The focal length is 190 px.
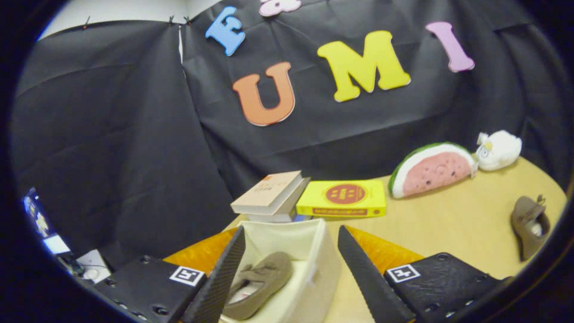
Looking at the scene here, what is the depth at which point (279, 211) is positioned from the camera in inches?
21.69

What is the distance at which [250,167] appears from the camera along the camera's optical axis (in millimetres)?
1067

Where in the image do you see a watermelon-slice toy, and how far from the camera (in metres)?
(434,168), 0.451 metres

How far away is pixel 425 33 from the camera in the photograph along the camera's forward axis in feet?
1.628

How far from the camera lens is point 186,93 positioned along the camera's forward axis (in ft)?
3.248

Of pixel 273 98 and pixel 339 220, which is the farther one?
pixel 273 98

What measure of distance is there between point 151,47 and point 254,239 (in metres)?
1.281

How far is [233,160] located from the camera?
1098 millimetres

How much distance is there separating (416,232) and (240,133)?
3.084 ft

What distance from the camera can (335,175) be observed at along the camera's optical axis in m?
0.902

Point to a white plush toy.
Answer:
(499, 149)

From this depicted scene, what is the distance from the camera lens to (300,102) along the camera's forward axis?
2.772 ft

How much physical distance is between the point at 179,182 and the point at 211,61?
2.721 feet

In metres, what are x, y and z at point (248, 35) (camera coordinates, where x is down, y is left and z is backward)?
(-0.769, 0.220, -0.804)

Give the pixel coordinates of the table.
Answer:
(457,224)

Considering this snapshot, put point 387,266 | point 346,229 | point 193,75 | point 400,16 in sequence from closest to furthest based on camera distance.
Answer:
1. point 387,266
2. point 346,229
3. point 400,16
4. point 193,75

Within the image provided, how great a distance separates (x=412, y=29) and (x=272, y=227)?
40.72 inches

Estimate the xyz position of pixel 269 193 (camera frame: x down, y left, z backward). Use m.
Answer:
(0.126, 0.058, -0.638)

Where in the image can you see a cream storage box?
(308, 284)

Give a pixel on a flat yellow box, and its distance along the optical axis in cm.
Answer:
(343,198), 56.7 cm

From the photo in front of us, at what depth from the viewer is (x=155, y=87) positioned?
820 mm

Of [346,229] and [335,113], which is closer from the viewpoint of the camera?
[346,229]
